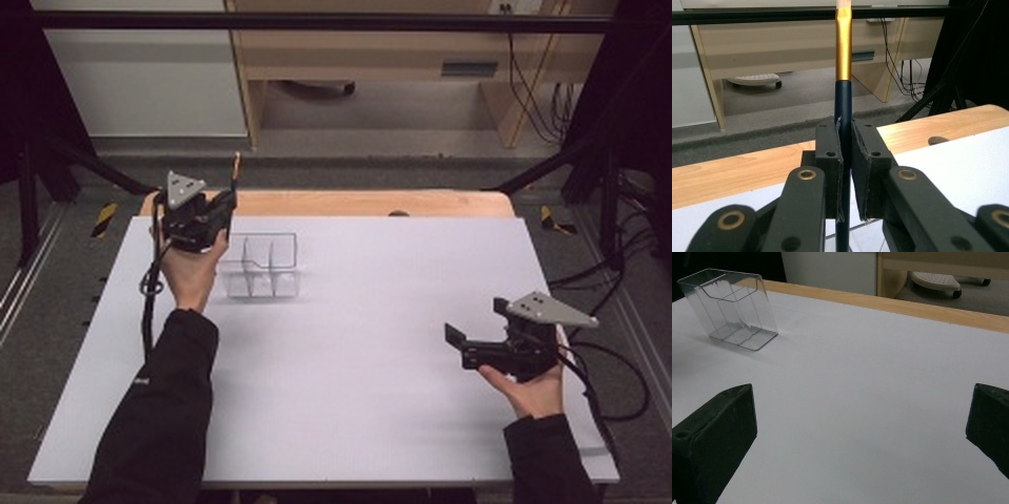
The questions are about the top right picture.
camera to the slim brush at [845, 100] distance pls It's 9.0 centimeters away.
Answer this for the image: the surface at [922, 123] closer to the camera than the surface at [1004, 165]? No
If you measured straight from the surface at [894, 154] to the slim brush at [845, 100] with a ruler, what would you get? My estimate is 33.4 centimeters.
which one is more distant the surface at [678, 92] or the surface at [894, 154] My answer is the surface at [678, 92].
How far is the surface at [823, 66] from me, looking through this camera? 136.8 centimeters or so.
What is the distance between the surface at [966, 44] and the surface at [678, 92], measured point to point? Best guess: 151.0 centimeters.
How far into the scene is the surface at [966, 44], counting from the camera? Close to 125.6 centimeters.
